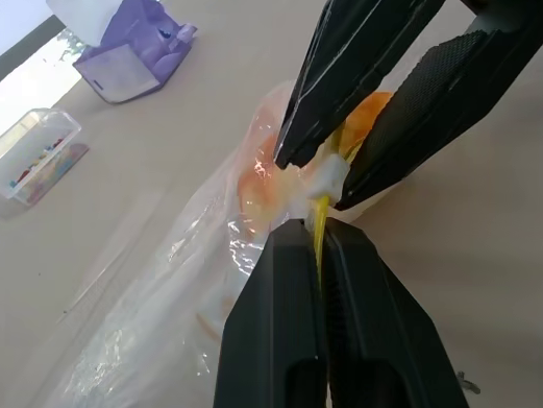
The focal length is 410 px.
The range from the camera to pixel (35, 146) is 417 mm.
The depth of pixel (265, 174) is 153 mm.
By my estimate, pixel (513, 50) is 103 mm from the camera.
